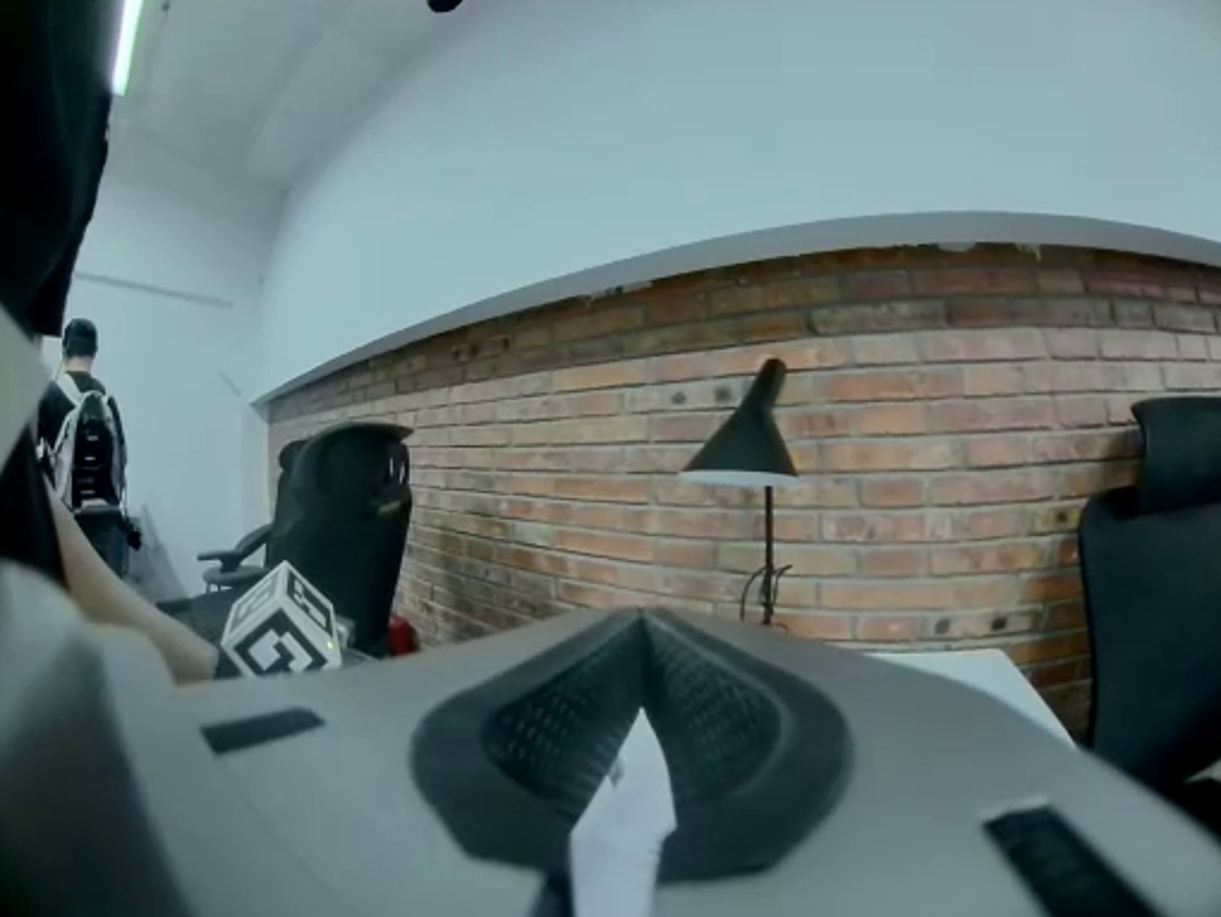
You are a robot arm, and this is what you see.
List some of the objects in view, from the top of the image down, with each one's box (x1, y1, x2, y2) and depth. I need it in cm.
black desk lamp: [680, 359, 797, 625], 40.0 cm
black office chair: [160, 424, 412, 658], 57.6 cm

